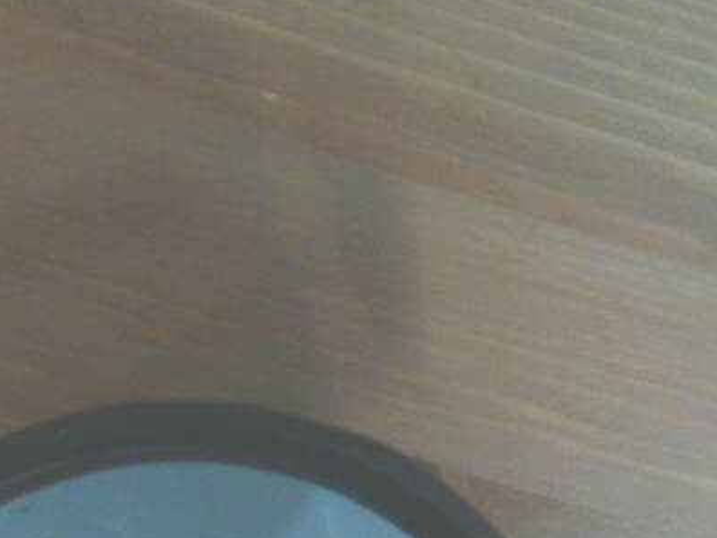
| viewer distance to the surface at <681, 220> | 7.9 in |
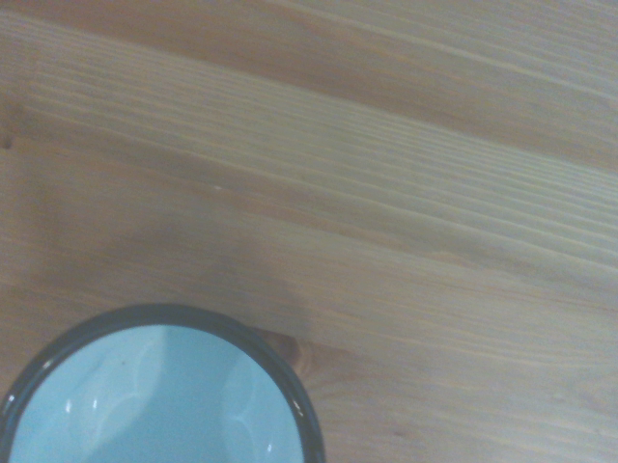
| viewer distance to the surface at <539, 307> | 10.0 in |
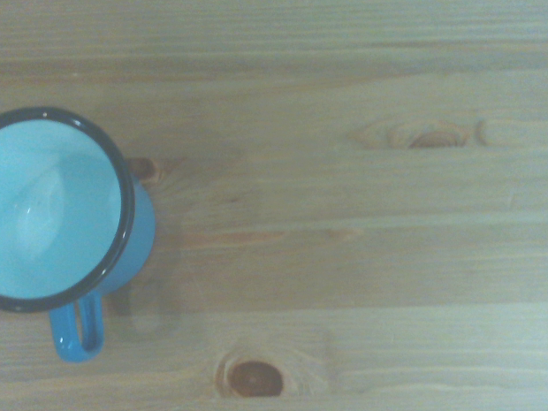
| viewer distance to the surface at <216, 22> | 13.3 in |
